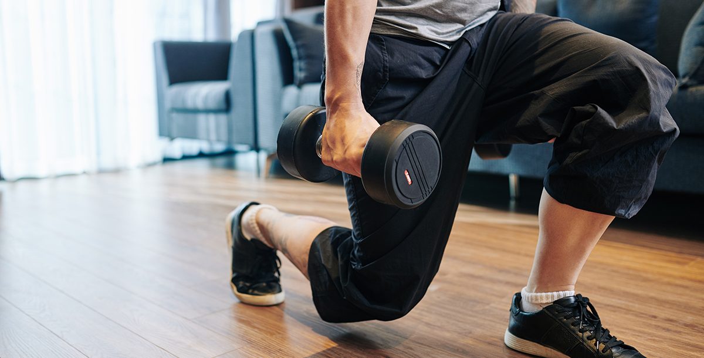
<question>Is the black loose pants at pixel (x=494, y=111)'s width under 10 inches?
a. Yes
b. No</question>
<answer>b.</answer>
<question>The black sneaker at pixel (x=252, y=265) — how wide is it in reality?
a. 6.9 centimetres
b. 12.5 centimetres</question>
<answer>b.</answer>
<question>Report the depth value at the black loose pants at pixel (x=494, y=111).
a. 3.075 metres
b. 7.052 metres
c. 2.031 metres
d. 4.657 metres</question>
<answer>c.</answer>
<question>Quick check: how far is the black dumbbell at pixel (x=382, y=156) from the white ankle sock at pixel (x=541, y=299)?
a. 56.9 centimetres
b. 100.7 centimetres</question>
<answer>a.</answer>
